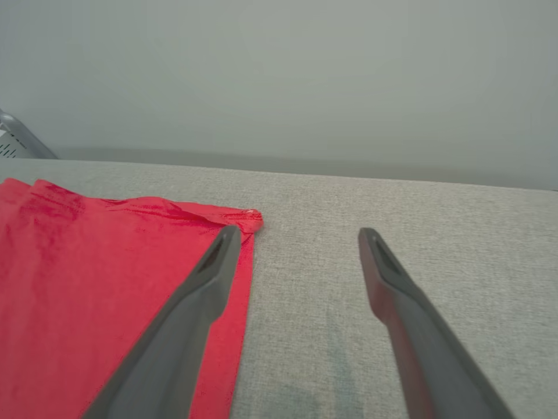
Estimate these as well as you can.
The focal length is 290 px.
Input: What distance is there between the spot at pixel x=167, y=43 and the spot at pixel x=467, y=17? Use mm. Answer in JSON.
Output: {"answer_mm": 366}
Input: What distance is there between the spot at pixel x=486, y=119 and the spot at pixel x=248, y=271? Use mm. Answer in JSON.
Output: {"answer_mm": 386}
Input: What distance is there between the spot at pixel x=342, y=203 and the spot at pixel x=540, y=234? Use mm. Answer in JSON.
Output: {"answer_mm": 180}
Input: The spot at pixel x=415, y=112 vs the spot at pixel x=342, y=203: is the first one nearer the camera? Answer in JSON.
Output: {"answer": false}
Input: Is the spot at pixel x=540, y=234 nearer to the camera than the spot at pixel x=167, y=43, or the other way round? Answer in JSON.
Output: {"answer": "spot at pixel x=540, y=234"}
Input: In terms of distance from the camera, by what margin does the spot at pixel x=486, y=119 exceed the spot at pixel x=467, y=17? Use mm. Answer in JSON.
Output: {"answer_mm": 90}
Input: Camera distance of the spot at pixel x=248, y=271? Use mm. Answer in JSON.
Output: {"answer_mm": 232}
